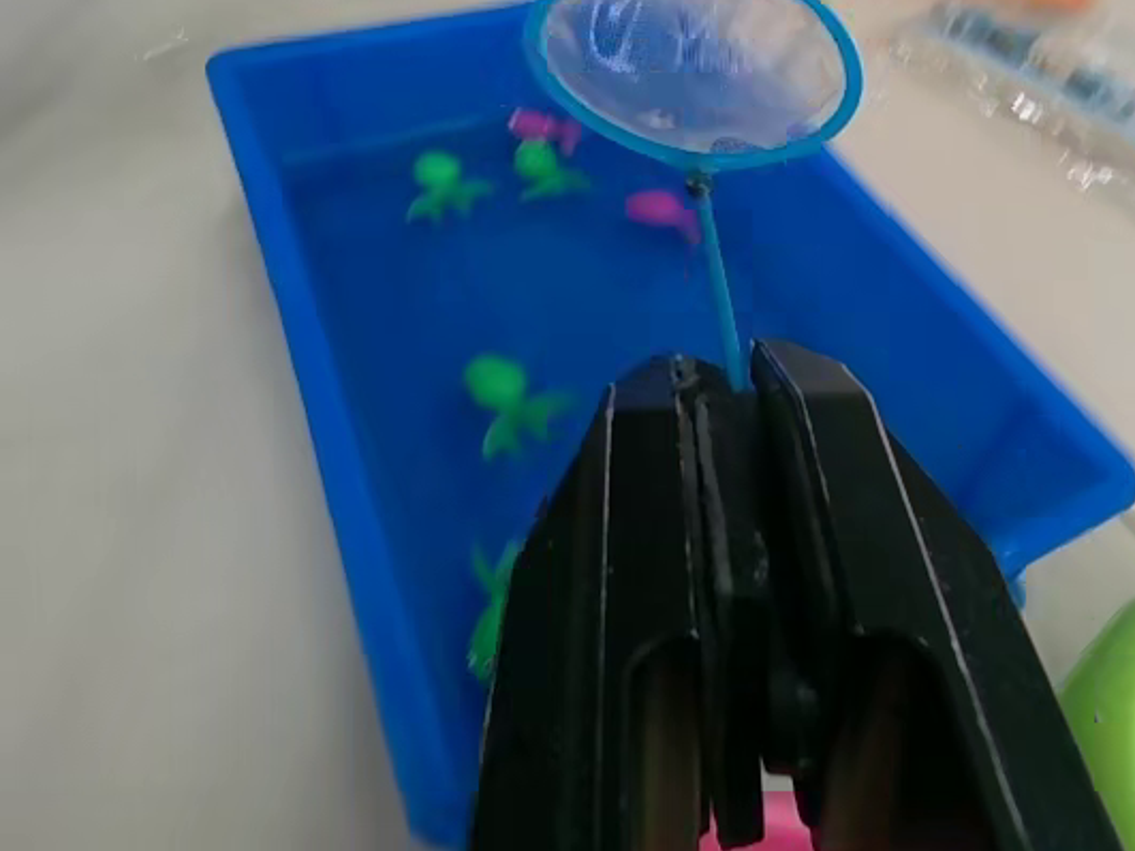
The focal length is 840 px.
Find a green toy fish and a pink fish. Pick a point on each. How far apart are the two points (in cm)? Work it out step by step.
Green toy fish: at (539, 165), depth ≈ 35.0 cm
Pink fish: at (529, 122), depth ≈ 35.2 cm
Gap in the image plane ≈ 1.9 cm
Depth gap = 35.2 − 35.0 = 0.2 cm
Total distance = √(gap in the image plane² + depth gap²) = √(1.9² + 0.2²) = 1.9 cm
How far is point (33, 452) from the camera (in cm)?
27.3
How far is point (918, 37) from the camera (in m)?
0.490
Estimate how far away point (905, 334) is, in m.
0.274
